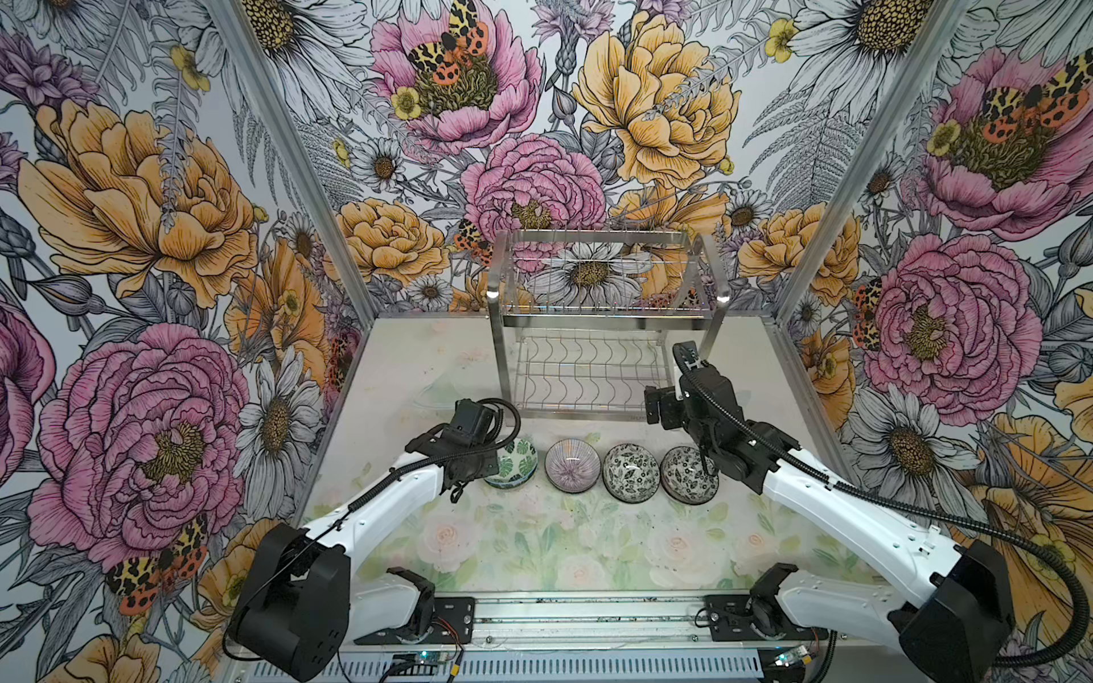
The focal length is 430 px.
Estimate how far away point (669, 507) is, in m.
0.888
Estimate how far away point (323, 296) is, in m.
1.030
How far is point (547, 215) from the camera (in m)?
1.031
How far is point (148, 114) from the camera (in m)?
0.588
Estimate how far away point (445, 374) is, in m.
1.094
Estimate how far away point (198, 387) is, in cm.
67.2
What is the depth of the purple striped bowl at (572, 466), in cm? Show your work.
Edges: (552, 445), (593, 486)
Actual span ≈ 11.7 cm
Span in the image = √((593 - 552)² + (486 - 445)²) = 58 px
Depth = focal length × actual span / span in the image = 430 × 11.7 / 58 = 86.7 cm
